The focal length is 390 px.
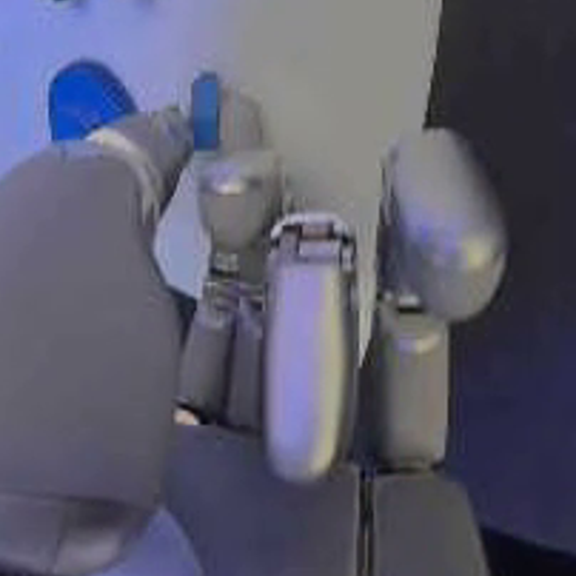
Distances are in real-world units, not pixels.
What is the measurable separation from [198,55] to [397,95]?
0.246ft

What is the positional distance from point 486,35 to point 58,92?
0.181 meters

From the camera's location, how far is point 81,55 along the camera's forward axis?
150mm

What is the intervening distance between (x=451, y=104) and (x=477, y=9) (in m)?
0.025

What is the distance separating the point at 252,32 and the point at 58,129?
0.112 meters

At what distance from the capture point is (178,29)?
5.09 inches

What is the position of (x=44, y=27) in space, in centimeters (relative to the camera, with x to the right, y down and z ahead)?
(-11.9, -10.6, 14.6)

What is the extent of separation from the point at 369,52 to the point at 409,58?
0.013 m

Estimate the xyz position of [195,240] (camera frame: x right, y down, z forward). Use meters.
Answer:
(-0.046, -0.019, 0.190)

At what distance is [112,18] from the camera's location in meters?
0.134

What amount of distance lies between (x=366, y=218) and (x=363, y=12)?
0.061 m

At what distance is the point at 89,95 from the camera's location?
0.147 metres

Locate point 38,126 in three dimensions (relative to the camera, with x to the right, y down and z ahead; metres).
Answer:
(-0.151, -0.078, 0.191)

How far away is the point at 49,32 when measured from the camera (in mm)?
147

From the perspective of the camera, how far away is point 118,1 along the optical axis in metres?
0.128

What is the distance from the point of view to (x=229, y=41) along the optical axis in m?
0.126

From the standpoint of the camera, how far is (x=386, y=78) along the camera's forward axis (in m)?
0.119

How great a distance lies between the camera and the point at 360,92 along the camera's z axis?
0.406 ft

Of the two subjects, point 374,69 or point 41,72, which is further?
point 41,72
